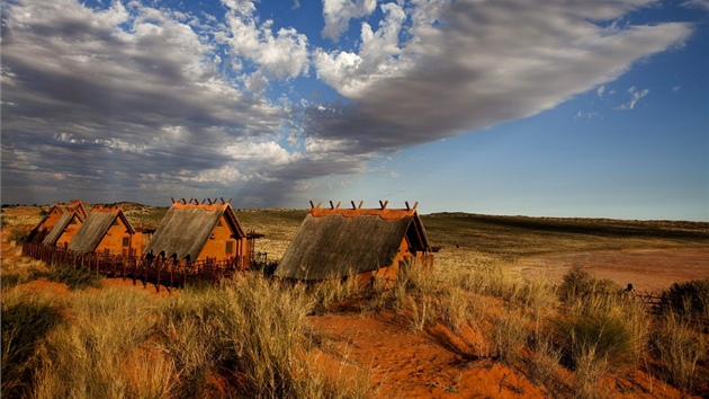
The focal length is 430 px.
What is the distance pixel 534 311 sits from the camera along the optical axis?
32.4ft

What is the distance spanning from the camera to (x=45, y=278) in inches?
839

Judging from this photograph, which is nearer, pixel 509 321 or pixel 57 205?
pixel 509 321

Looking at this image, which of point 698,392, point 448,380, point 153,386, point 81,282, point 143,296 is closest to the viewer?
point 153,386

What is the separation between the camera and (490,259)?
40344 millimetres

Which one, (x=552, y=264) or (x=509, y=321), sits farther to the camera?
(x=552, y=264)

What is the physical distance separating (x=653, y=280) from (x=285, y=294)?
33.0 meters

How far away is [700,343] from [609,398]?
13.6 ft

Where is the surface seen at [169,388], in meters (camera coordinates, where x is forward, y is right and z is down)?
(4.80, -2.08, 2.12)

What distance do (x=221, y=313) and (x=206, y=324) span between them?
38 centimetres

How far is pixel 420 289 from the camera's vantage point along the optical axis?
10555 mm

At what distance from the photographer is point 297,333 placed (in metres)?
6.04

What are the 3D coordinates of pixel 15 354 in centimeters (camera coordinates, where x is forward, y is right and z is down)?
(603, -479, 218)

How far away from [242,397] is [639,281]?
3345 cm

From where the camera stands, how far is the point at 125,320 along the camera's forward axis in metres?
7.16

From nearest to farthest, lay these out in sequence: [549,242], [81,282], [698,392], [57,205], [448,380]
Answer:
[448,380], [698,392], [81,282], [57,205], [549,242]

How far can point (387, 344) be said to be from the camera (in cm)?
715

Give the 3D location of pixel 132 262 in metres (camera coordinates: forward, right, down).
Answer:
(23.92, -12.44, 3.49)

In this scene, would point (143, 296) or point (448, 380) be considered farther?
point (143, 296)

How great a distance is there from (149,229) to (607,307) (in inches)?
1304

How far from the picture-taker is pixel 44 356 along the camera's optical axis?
20.6ft

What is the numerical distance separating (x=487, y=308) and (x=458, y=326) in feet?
6.74

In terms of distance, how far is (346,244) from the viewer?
16.8m
